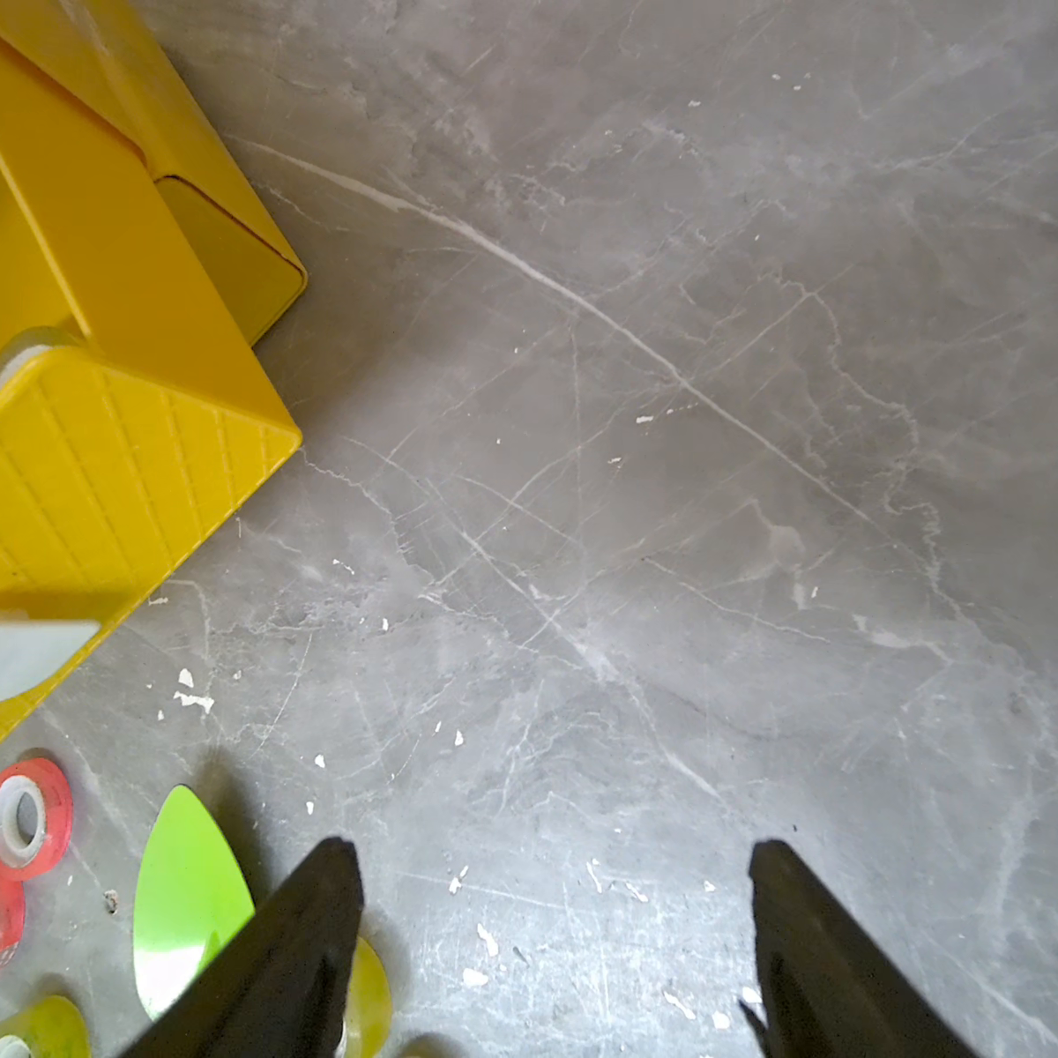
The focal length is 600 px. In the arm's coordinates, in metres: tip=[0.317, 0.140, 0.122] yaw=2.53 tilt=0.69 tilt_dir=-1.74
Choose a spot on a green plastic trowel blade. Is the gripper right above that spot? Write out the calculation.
Green plastic trowel blade: pixel (191, 887)
Spot straight below the gripper: (656, 740)
Error right in the picture ≈ -0.195 m
Error up in the picture ≈ -0.068 m
Picture right, in the arm's axes = (cos(yaw), sin(yaw)) = (cos(2.53), sin(2.53)) = (-0.819, 0.574)
Picture up, in the arm's axes = (-sin(yaw), cos(yaw)) = (-0.574, -0.819)
Move = error right · picture right + error up · picture up = -0.195 · (-0.819, 0.574) + (-0.068) · (-0.574, -0.819) = (0.199, -0.056) m
Goal = tip + move = (0.317, 0.140) + (0.199, -0.056) = (0.516, 0.084) m
Distance to move = √(0.199² + (-0.056)²) = 0.207 m
Lined up (within 0.02 m)? 0.207 ≥ 0.02, so no
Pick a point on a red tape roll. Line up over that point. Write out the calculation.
Red tape roll: pixel (26, 853)
Spot straight below the gripper: (656, 740)
Error right in the picture ≈ -0.303 m
Error up in the picture ≈ -0.070 m
Picture right, in the arm's axes = (cos(yaw), sin(yaw)) = (cos(2.53), sin(2.53)) = (-0.819, 0.574)
Picture up, in the arm's axes = (-sin(yaw), cos(yaw)) = (-0.574, -0.819)
Move = error right · picture right + error up · picture up = -0.303 · (-0.819, 0.574) + (-0.070) · (-0.574, -0.819) = (0.288, -0.117) m
Goal = tip + move = (0.317, 0.140) + (0.288, -0.117) = (0.605, 0.023) m
Distance to move = √(0.288² + (-0.117)²) = 0.311 m
Lined up before the move (within 0.02 m)? 0.311 ≥ 0.02, so no
